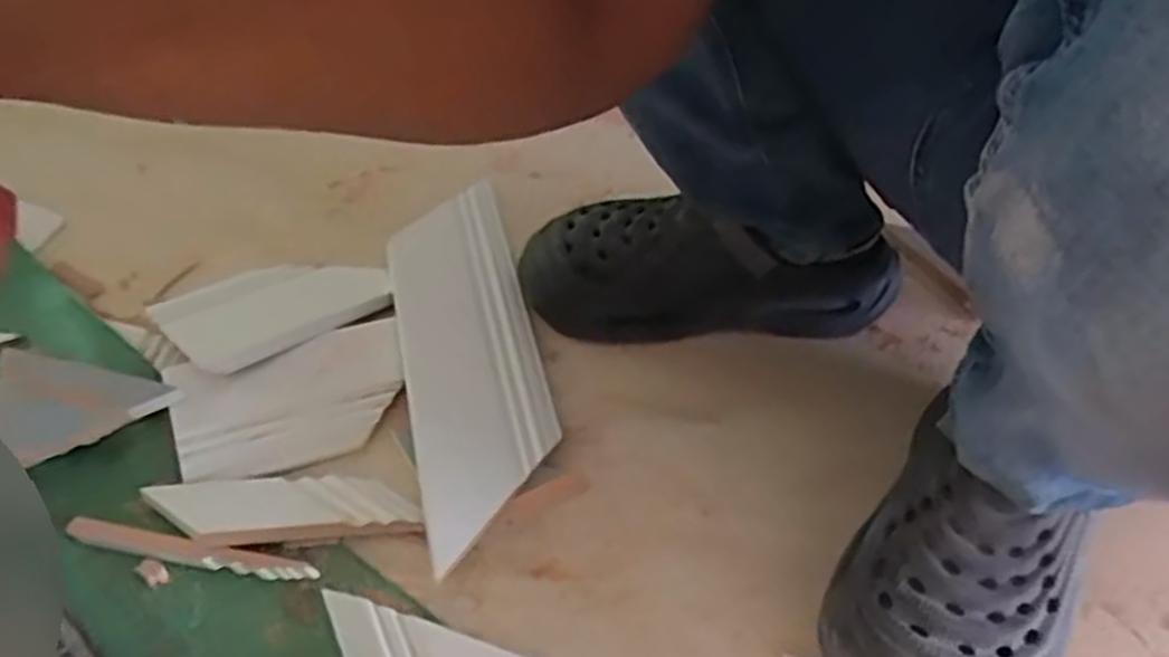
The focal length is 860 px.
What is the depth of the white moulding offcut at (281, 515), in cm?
52.9
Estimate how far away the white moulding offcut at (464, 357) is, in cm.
60.7
